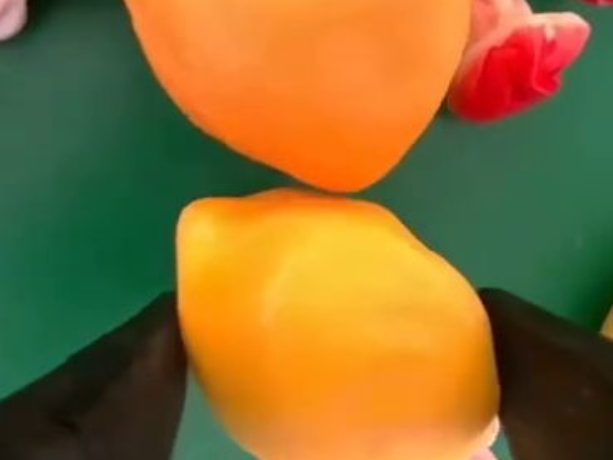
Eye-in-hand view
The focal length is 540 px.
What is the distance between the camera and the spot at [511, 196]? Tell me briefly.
It's 0.158 meters away.
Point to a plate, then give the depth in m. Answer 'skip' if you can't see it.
skip
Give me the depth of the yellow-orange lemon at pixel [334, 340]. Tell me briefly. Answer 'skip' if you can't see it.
Its depth is about 0.084 meters.
